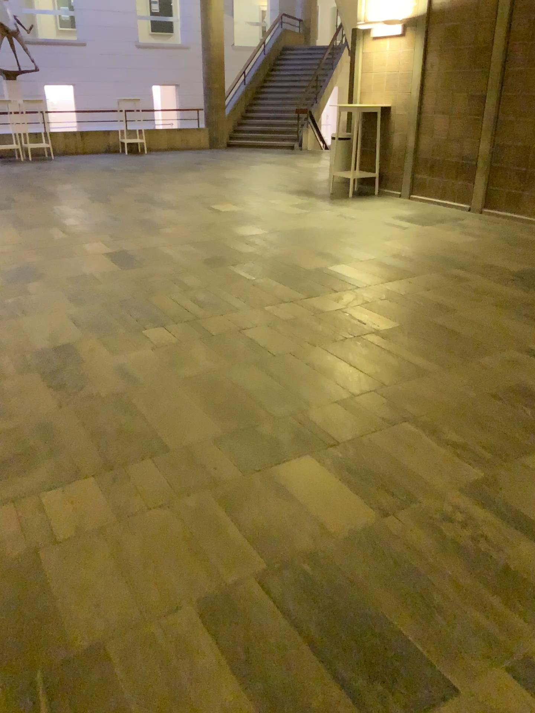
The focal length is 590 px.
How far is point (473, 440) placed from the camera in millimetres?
2502

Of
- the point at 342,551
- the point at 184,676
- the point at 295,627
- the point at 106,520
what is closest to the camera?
the point at 184,676

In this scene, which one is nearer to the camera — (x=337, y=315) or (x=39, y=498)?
(x=39, y=498)

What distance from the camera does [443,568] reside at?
183cm

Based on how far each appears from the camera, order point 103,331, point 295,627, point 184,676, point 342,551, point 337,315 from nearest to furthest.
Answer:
point 184,676 < point 295,627 < point 342,551 < point 103,331 < point 337,315

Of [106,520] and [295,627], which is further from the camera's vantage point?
[106,520]

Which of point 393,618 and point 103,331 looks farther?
point 103,331

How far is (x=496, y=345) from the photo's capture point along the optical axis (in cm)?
343

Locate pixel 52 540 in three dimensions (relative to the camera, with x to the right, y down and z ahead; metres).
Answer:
(-0.70, 0.63, 1.94)

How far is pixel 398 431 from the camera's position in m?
2.57

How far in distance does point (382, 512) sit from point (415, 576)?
12.0 inches

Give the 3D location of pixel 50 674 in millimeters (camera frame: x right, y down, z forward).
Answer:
(-543, 817, 1486)

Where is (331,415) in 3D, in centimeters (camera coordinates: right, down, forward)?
(30, 30, 269)

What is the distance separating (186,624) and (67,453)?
1.03m

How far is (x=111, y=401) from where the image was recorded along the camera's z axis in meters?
2.80

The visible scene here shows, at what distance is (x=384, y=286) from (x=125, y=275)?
202cm

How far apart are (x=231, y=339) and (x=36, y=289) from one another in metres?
1.77

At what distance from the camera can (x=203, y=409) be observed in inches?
108

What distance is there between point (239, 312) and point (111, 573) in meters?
2.35

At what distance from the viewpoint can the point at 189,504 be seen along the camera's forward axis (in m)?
2.11

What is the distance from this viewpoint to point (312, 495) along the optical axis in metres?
2.16

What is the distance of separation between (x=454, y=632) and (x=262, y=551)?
61cm

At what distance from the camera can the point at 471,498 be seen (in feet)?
7.04
